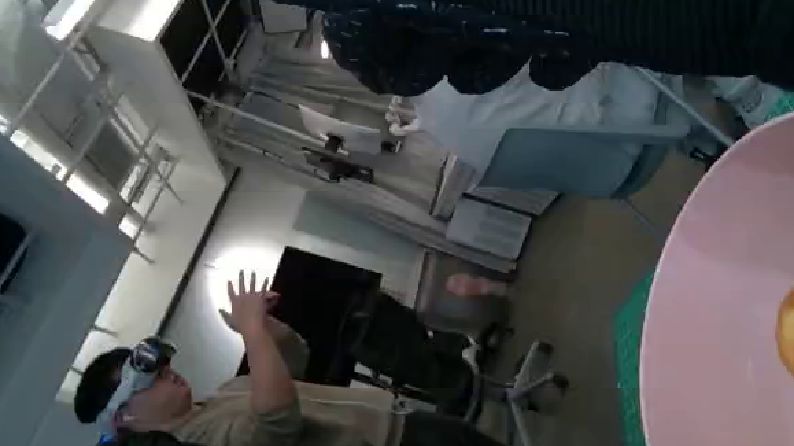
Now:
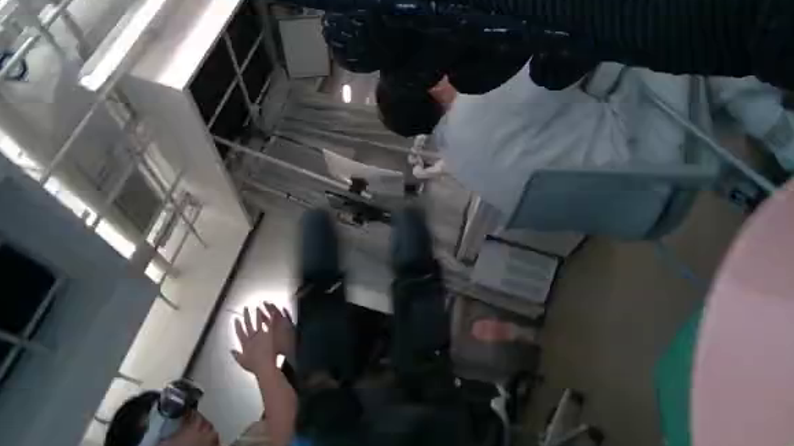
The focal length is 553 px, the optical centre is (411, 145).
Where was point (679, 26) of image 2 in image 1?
on the gripper
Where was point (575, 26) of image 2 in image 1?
on the gripper
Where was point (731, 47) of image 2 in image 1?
on the gripper
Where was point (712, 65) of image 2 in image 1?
on the gripper
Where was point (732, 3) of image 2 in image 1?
on the gripper
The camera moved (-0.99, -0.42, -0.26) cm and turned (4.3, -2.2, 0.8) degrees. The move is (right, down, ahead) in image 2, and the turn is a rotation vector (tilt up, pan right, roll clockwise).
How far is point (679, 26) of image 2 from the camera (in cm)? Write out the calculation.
Same point in image 1: it moves with the camera, so can't triangulate
Estimated depth ≈ 7.1 cm
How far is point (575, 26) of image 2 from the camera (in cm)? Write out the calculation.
Same point in image 1: it moves with the camera, so can't triangulate
Estimated depth ≈ 7.6 cm
